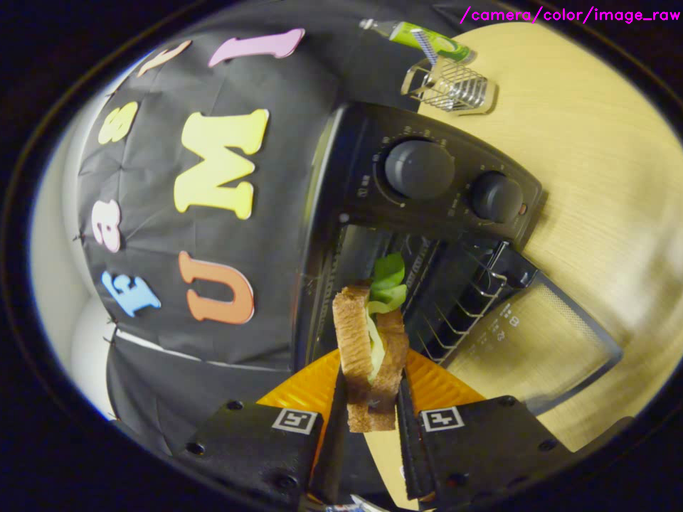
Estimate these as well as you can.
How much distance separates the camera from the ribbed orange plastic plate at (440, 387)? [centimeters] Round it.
The z-distance from the camera to the ribbed orange plastic plate at (440, 387) is 8cm.

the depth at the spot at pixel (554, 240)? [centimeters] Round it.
The range from the camera to the spot at pixel (554, 240) is 13cm.

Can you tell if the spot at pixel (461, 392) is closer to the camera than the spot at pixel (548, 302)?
Yes

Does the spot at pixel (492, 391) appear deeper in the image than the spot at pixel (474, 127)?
No

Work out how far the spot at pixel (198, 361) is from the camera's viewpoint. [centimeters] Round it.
The depth of the spot at pixel (198, 361) is 95cm.

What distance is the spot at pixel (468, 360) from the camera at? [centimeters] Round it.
The spot at pixel (468, 360) is at a depth of 22cm.

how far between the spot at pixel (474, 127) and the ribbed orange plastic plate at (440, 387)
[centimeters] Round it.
A string stretched from the spot at pixel (474, 127) to the ribbed orange plastic plate at (440, 387) would measure 35cm.

